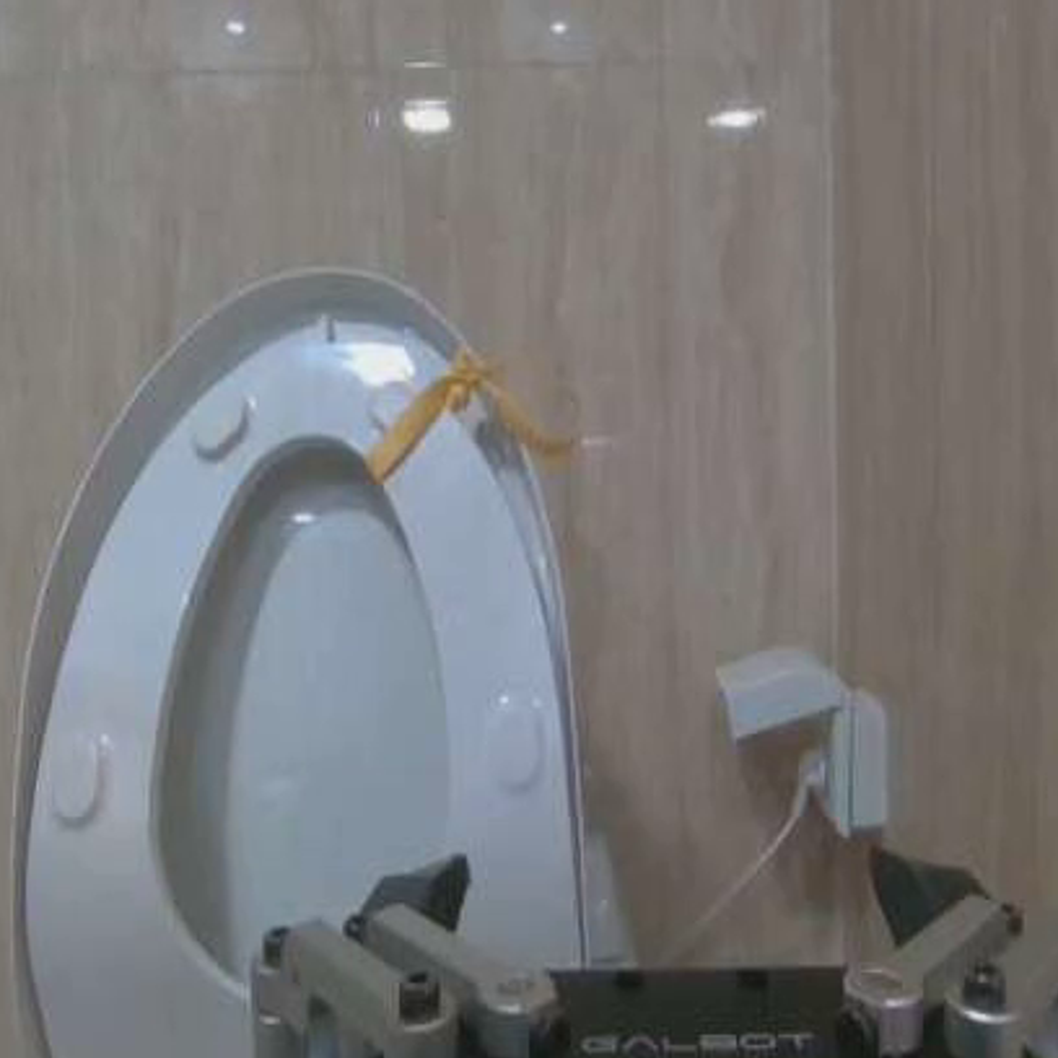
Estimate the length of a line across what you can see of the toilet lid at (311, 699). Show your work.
Real size ≈ 35.9 cm
Edge pixels: (23, 715), (567, 686)
Apparent size = √((567 - 23)² + (715 - 686)²) = 545 px
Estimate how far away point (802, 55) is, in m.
0.898
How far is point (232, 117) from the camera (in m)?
0.841
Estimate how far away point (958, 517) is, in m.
0.645
